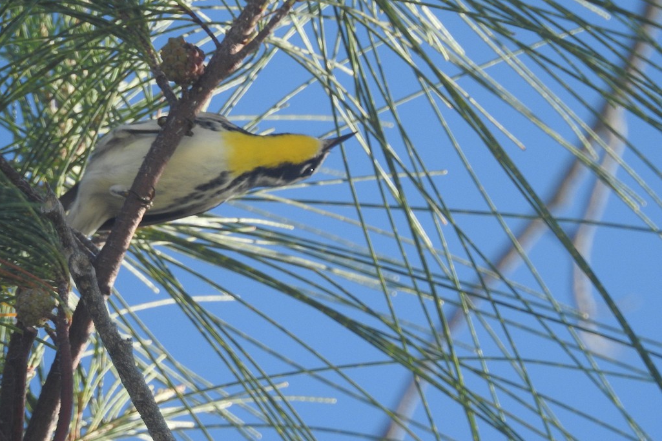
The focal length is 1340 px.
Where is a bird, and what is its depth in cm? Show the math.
Pixel: (188, 168)
Edges: (60, 199), (352, 133)
Apparent span = √((352 − 60)² + (199 − 133)²) = 299 px
Actual span ≈ 12.3 cm
Distance from the camera = focal length × actual span / apparent span = 1340 × 12.3 / 299 = 55.1 cm
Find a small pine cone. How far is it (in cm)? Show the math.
Pixel: (181, 61)
Edges: (166, 41), (196, 80)
Apparent span = √((196 − 166)² + (80 − 41)²) = 49 px
Actual span ≈ 1.5 cm
Distance from the camera = focal length × actual span / apparent span = 1340 × 1.5 / 49 = 41.0 cm
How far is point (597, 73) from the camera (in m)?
0.351
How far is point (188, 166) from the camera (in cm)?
53.9
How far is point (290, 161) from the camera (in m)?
0.574
